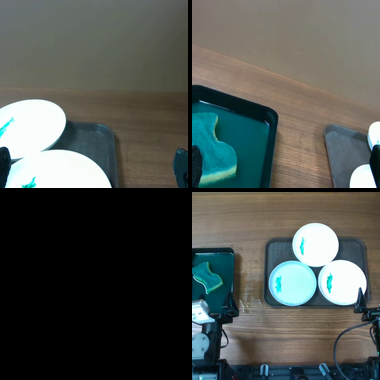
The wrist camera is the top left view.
**Quick check: fingertips to the back plate at pixel 23,127, along the approach axis, how far? Round it. Don't use digits.**
Twenty-six centimetres.

**How far must I push the gripper forward so the fingertips line up with the tray at pixel 91,137? Round it. Don't use digits.**
Twenty-four centimetres.

**Give the horizontal offset in the image from the fingertips to the back plate at pixel 23,127. Round it. Don't use digits.**
Left: seventeen centimetres.

